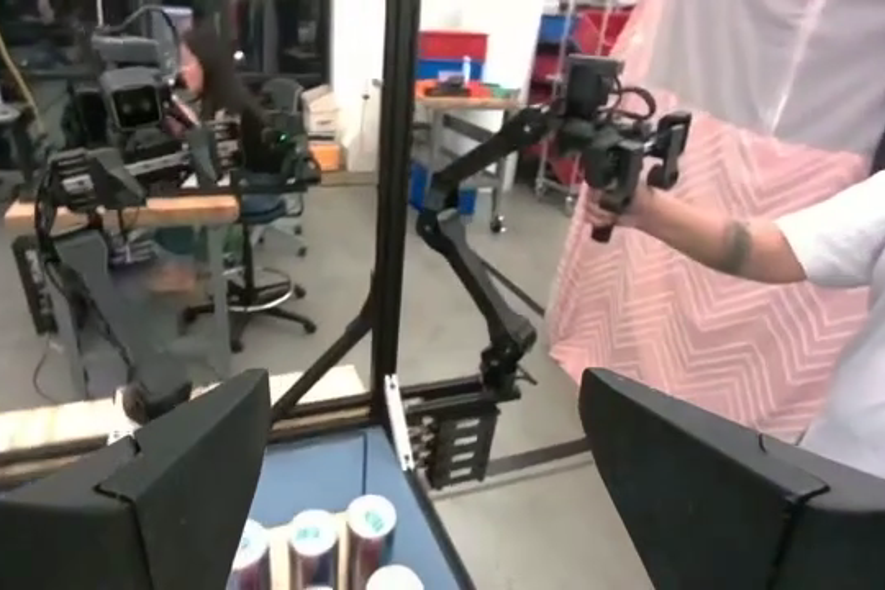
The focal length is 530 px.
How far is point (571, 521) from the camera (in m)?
1.812
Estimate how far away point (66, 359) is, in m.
2.346
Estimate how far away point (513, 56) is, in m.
3.732
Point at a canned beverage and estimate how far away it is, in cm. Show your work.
Location: (312, 530)
Opposite edges: (289, 549), (336, 549)
Span in the image = 336 - 289 = 47 px
True span ~ 4.8 cm
Depth = focal length * true span / span in the image = 530 * 4.8 / 47 = 54.1 cm
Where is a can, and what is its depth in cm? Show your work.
Location: (369, 510)
Opposite edges: (348, 542), (392, 542)
Span in the image = 392 - 348 = 44 px
True span ~ 4.7 cm
Depth = focal length * true span / span in the image = 530 * 4.7 / 44 = 56.6 cm
